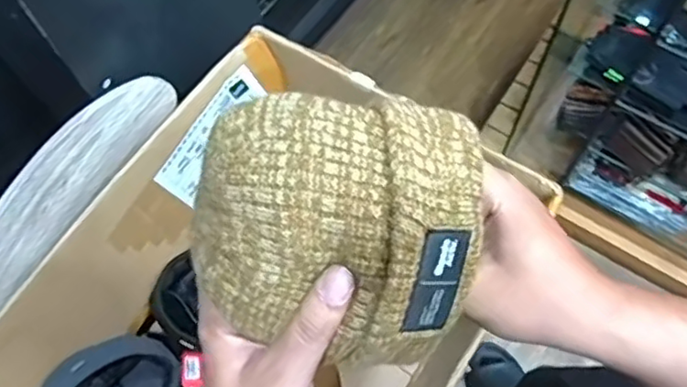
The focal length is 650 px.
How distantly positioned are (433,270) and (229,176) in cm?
11.0

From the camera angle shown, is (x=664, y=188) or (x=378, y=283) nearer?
(x=378, y=283)

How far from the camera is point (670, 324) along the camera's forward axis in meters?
0.37

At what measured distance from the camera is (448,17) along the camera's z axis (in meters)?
1.92

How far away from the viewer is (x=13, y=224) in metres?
0.81

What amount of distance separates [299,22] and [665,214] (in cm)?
111.2

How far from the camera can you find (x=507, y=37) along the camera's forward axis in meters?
1.82

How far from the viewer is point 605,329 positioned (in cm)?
36.2

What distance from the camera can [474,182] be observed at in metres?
0.33

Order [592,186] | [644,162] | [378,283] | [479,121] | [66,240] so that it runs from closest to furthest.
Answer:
[378,283] → [66,240] → [644,162] → [592,186] → [479,121]

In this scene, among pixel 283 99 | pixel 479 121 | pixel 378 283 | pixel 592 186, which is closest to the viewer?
pixel 378 283

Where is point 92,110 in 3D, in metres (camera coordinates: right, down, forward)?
(-0.338, -0.112, 0.872)

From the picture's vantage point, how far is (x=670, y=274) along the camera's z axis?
1.55 metres

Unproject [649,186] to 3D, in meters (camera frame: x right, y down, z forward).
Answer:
(0.674, -0.015, 1.424)

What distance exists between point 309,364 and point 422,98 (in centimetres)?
160.8

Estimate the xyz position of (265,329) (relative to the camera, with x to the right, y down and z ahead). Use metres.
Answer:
(-0.043, 0.075, 0.355)

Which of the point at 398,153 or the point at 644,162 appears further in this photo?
the point at 644,162

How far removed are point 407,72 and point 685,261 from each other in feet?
2.94

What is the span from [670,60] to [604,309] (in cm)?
95.3

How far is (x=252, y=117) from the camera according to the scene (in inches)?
13.27

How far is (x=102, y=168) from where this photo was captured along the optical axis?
922 millimetres

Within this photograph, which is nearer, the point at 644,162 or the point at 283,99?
the point at 283,99

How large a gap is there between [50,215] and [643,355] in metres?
0.74
